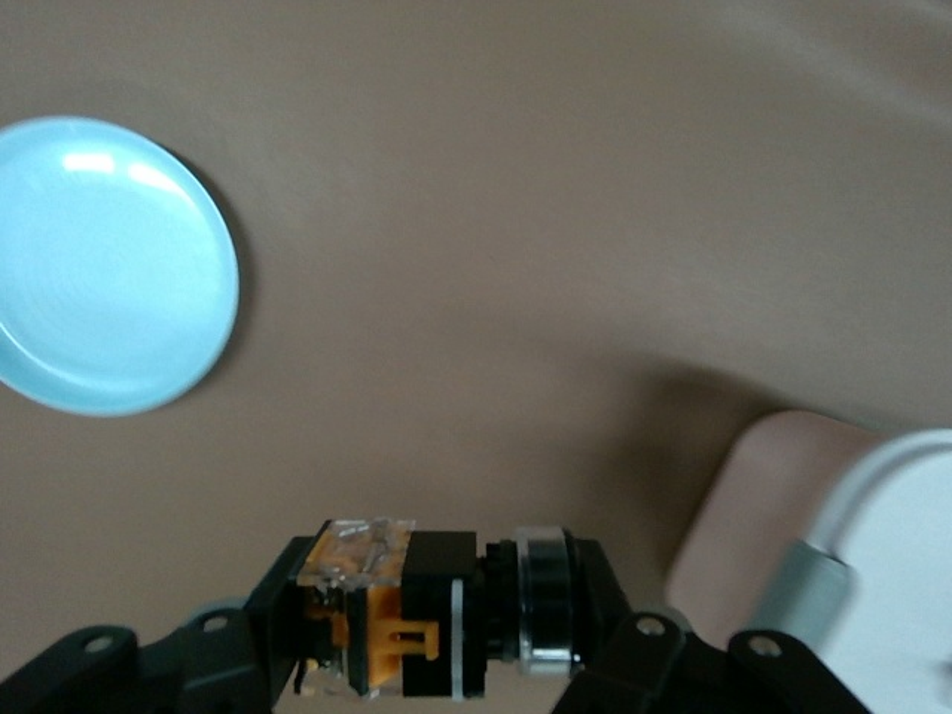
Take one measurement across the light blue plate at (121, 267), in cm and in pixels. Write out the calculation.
True size ≈ 18.5 cm
Opposite edges: (119, 127), (119, 414)
Size in pixels = 414 - 127 = 287 px
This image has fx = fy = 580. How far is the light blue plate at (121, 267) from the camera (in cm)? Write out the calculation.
Distance from the camera = focal length * true size / size in pixels = 580 * 18.5 / 287 = 37.4 cm
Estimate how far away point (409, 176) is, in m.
0.387
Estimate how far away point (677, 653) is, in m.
0.104
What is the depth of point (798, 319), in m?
0.430
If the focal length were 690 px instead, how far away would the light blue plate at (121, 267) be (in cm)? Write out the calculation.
Distance from the camera = focal length * true size / size in pixels = 690 * 18.5 / 287 = 44.5 cm
